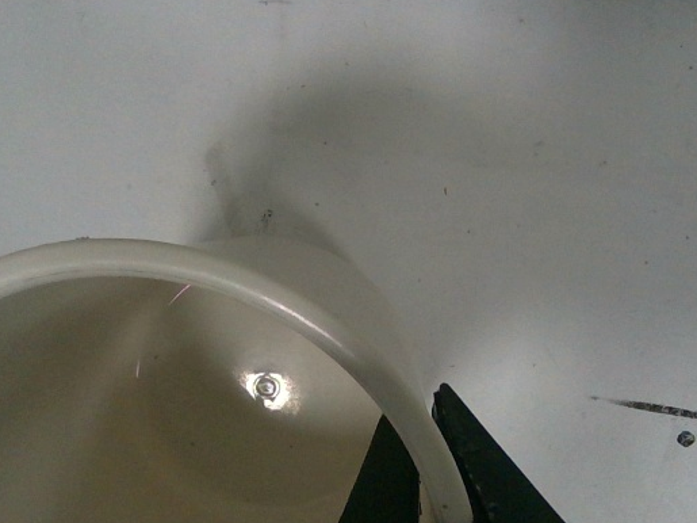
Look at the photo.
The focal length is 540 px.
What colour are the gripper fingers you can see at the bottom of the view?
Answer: The gripper fingers are black.
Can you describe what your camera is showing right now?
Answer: A round, glossy cream-coloured container is seen from above on a marked white surface, with dark gripper fingers on either side of its rim.
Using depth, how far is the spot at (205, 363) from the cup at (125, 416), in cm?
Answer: Approximately 2.5 centimetres.
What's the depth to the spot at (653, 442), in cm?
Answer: Approximately 15.5 centimetres.
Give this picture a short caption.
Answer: Gripper at the rim of a container
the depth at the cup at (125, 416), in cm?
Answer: Approximately 14.5 centimetres.
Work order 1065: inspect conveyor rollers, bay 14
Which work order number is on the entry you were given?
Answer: The work order number is 1065.
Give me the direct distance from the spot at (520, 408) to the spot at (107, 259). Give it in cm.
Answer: Approximately 13.0 centimetres.
